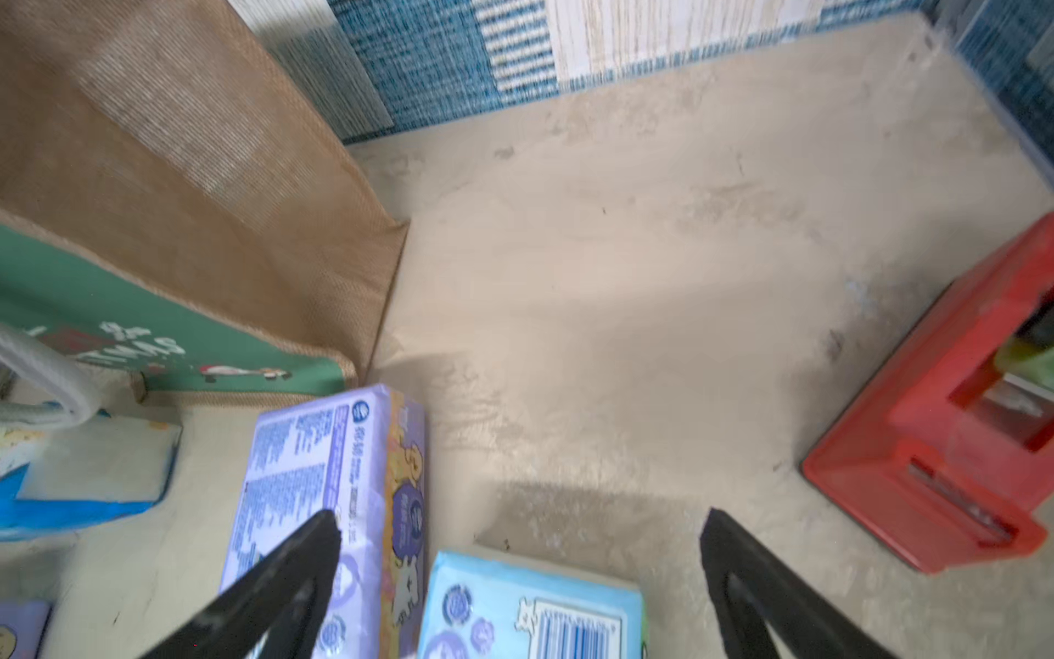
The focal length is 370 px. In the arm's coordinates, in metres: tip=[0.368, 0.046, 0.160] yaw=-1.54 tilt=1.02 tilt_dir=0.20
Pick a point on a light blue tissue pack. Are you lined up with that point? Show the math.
Light blue tissue pack: pixel (506, 607)
Where the gripper would land, going straight down: (588, 550)
Gap right in the picture: about -0.032 m
Gap up in the picture: about -0.022 m
Picture right, in the arm's axes = (cos(yaw), sin(yaw)) = (cos(-1.54), sin(-1.54)) = (0.031, -1.000)
Picture up, in the arm's axes = (-sin(yaw), cos(yaw)) = (1.000, 0.031)
Move = gap right * picture right + gap up * picture up = -0.032 * (0.031, -1.000) + (-0.022) * (1.000, 0.031) = (-0.023, 0.031) m
Goal = tip + move = (0.368, 0.046) + (-0.023, 0.031) = (0.345, 0.077) m
Distance to move = sqrt((-0.023)^2 + 0.031^2) = 0.039 m
Lined up (within 0.02 m)? 0.039 >= 0.02, so no
